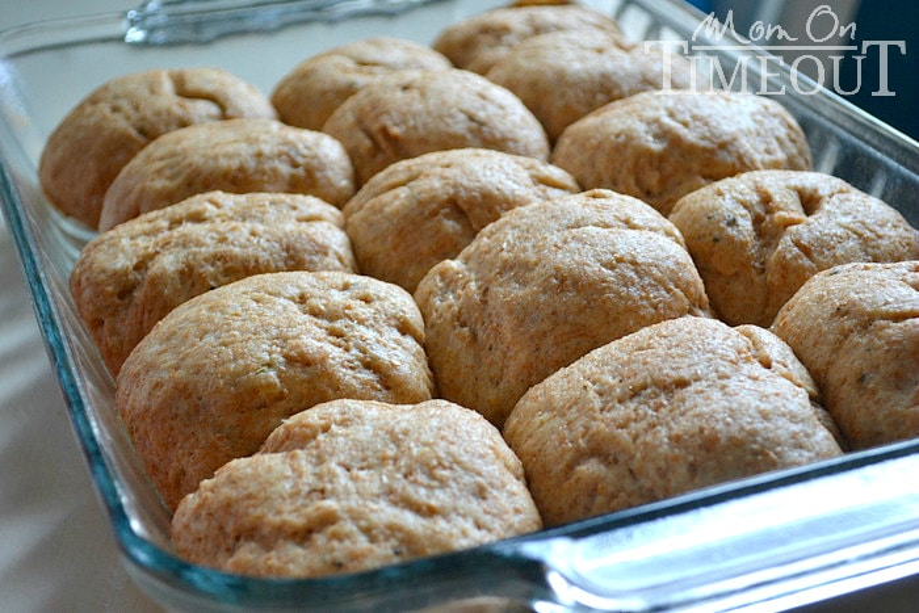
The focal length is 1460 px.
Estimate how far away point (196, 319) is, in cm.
32.9
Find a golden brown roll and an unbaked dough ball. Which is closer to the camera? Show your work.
Golden brown roll: at (359, 492), depth ≈ 27.7 cm
Unbaked dough ball: at (196, 257), depth ≈ 35.5 cm
Comparison: 27.7 < 35.5
Answer: golden brown roll
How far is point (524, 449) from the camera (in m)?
0.30
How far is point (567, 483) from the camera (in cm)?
29.2
